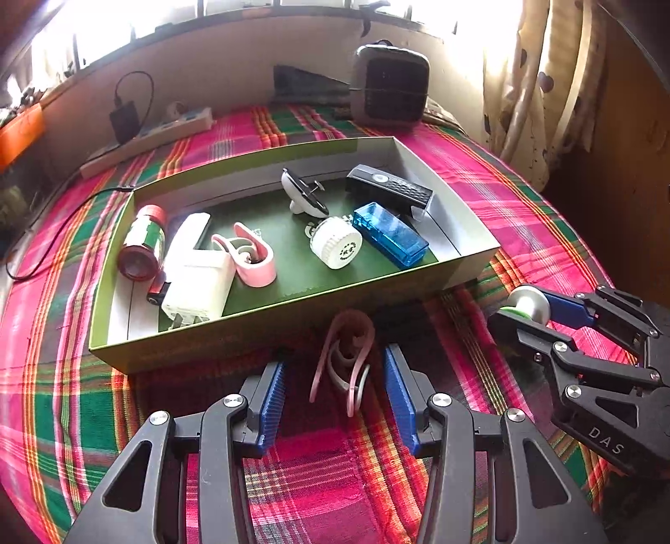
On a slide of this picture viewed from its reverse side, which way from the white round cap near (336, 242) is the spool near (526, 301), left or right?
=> Left
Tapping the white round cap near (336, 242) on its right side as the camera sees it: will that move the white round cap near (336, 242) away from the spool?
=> Yes
